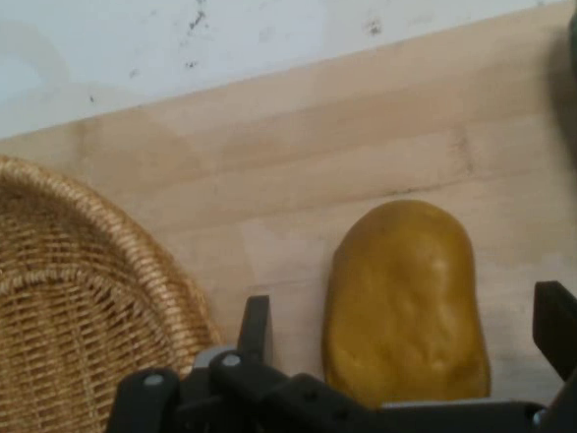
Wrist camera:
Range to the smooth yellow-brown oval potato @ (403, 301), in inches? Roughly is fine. Its depth is about 8in.
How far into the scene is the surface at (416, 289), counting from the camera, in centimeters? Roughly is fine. Depth: 21cm.
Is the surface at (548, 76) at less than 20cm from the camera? no
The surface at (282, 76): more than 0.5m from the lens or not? no
